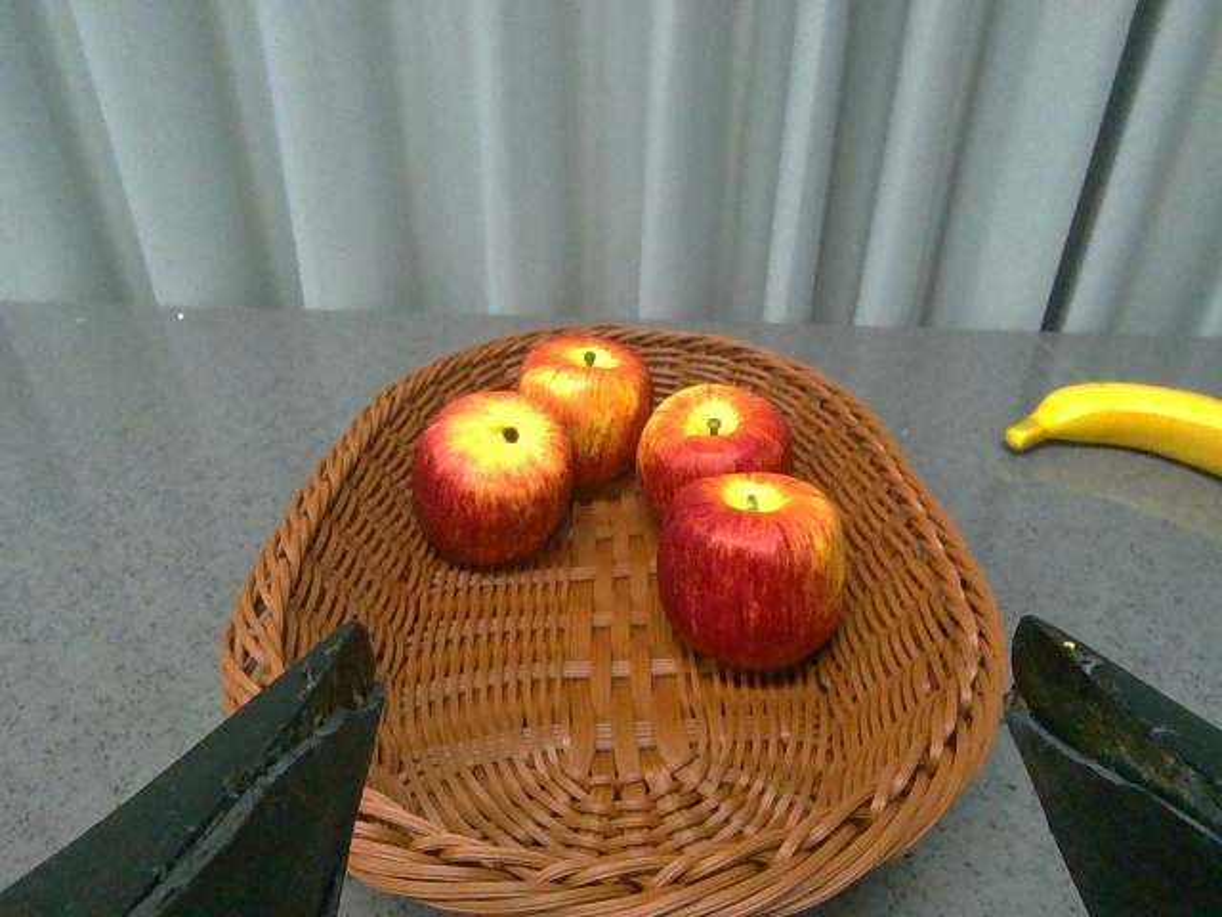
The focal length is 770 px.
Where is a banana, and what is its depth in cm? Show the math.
Location: (1152, 419)
Edges: (1115, 444), (1122, 382)
Size in the image = √((1122 - 1115)² + (444 - 382)²) = 62 px
True size ≈ 3.8 cm
Distance = focal length × true size / size in the image = 770 × 3.8 / 62 = 47.2 cm
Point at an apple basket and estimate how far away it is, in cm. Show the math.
Location: (569, 765)
Edges: (234, 615), (999, 624)
Size in the image = √((999 - 234)² + (624 - 615)²) = 765 px
True size ≈ 22.9 cm
Distance = focal length × true size / size in the image = 770 × 22.9 / 765 = 23.0 cm
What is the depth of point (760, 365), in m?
0.410
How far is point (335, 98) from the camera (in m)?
0.593
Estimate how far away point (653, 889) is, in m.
0.159
